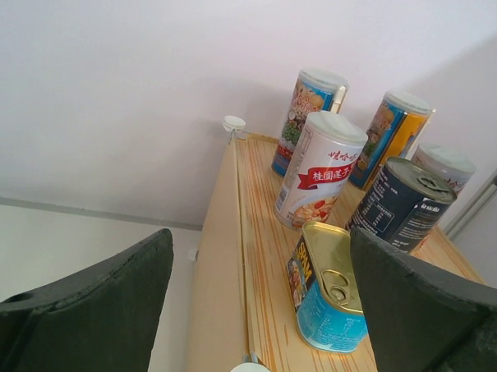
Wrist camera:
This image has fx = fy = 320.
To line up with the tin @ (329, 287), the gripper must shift right.
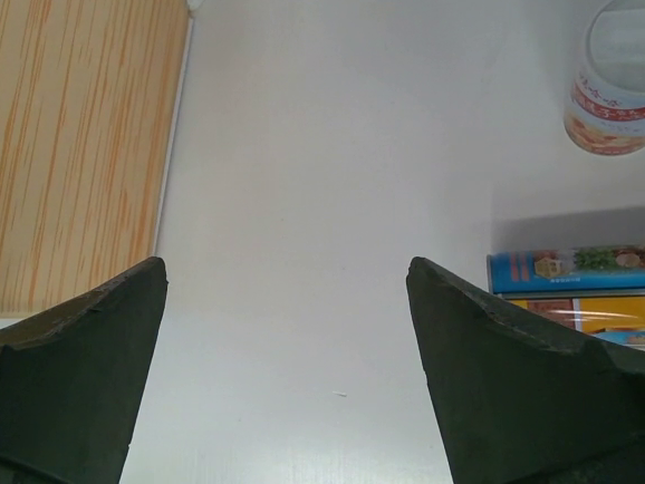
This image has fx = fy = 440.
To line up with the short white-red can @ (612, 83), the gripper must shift right.
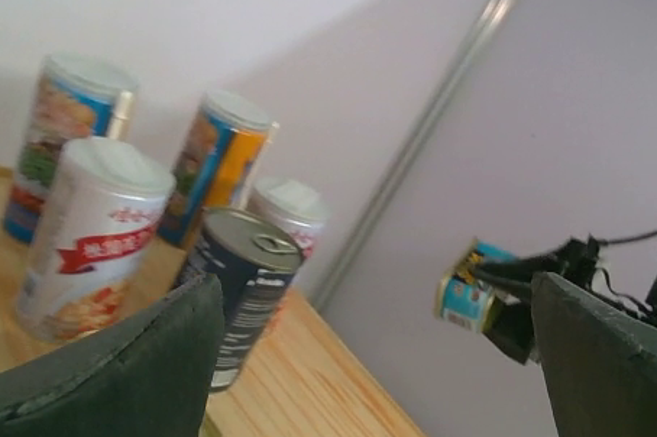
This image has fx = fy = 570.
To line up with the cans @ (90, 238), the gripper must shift left.
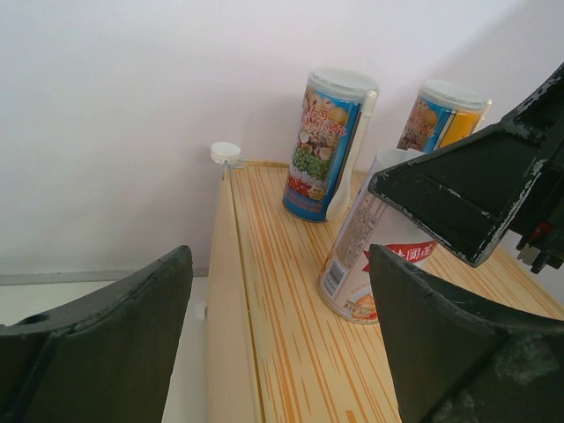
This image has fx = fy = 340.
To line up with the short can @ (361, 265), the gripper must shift right.
